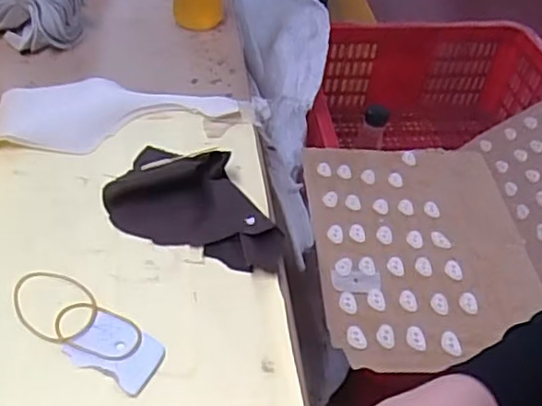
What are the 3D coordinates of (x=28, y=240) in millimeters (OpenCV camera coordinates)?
(-163, 26, 416)

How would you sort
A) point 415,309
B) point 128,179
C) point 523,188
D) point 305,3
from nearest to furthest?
point 128,179 < point 415,309 < point 305,3 < point 523,188

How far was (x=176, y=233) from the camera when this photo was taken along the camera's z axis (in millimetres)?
432

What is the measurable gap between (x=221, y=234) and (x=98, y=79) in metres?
0.204

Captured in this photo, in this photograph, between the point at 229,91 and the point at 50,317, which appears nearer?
the point at 50,317

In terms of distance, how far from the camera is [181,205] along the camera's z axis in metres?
0.447

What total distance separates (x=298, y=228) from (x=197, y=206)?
232 millimetres

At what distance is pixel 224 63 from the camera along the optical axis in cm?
59.0

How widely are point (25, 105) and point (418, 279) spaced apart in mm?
437

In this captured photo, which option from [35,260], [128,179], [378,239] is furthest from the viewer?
[378,239]

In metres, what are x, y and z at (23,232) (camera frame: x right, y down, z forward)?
(-0.168, 0.020, 0.419)

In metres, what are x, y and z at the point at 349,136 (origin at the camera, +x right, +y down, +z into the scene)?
(0.149, -0.127, 1.208)

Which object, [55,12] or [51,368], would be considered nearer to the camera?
[51,368]

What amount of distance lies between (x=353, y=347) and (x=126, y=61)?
35.2cm

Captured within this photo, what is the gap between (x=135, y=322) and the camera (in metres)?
0.384

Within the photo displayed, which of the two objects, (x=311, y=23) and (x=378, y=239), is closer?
(x=378, y=239)

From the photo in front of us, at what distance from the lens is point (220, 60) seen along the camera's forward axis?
59.1 cm

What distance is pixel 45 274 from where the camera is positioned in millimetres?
398

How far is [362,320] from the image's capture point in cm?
65.2

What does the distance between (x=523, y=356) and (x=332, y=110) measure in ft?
2.902

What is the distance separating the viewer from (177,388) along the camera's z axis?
0.358 metres

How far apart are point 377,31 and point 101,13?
0.595 meters

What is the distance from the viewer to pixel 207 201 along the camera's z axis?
17.63 inches
